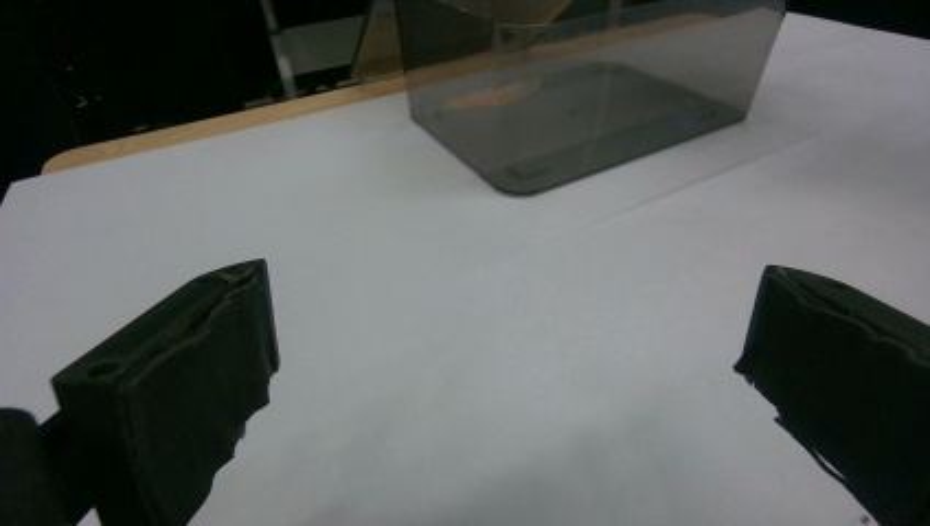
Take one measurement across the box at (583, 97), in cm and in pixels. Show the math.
Physical size ≈ 25.2 cm
Edges: (409, 97), (751, 97)
Apparent size = 751 - 409 = 342 px
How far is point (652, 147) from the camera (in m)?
0.324
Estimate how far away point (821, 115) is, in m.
0.364
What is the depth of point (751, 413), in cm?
17.7
